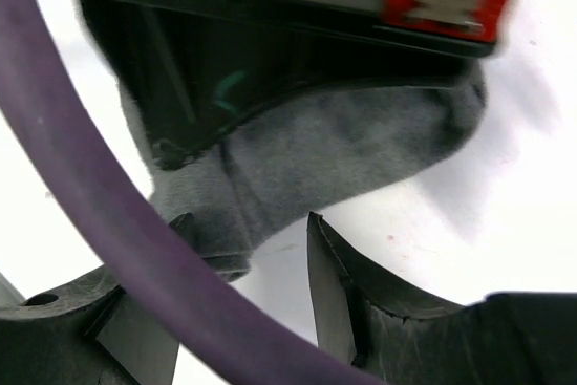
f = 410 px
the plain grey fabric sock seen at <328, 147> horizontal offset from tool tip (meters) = 0.034 to the right
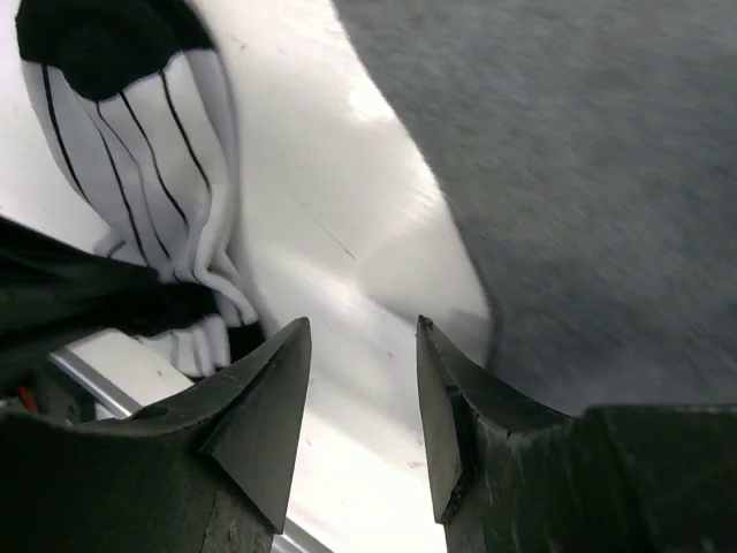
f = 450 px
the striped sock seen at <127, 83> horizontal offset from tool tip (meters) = 0.086 to the left
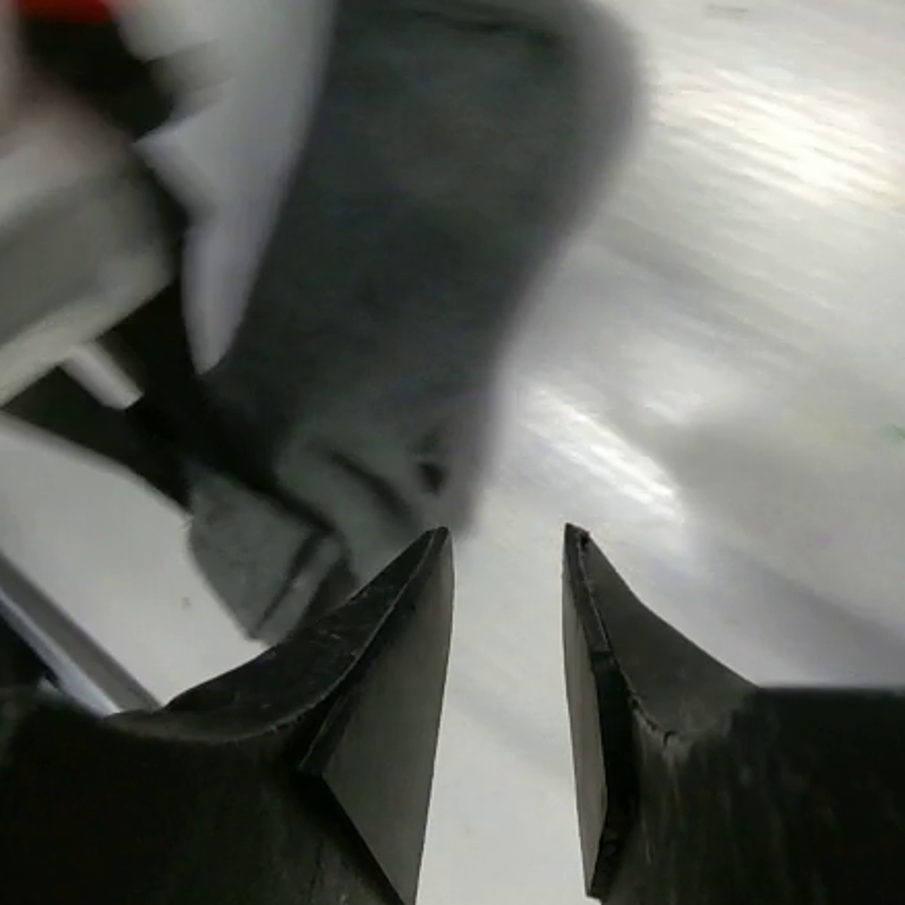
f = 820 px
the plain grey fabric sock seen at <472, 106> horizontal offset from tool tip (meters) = 0.012 to the left
